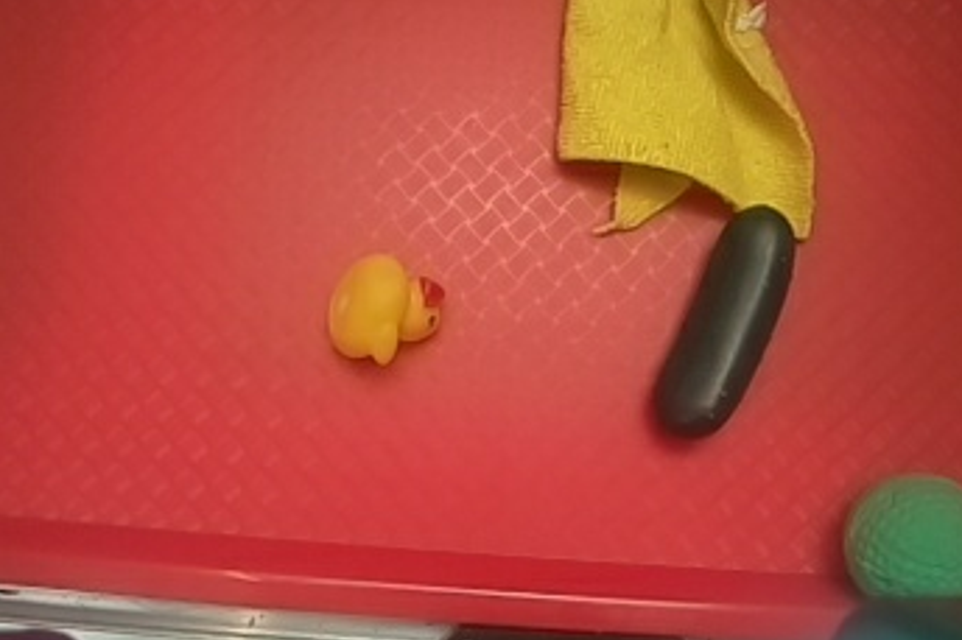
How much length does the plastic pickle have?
7.2cm
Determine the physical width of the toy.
3.3cm
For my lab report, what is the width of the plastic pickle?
2.6cm
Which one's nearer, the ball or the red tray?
the ball
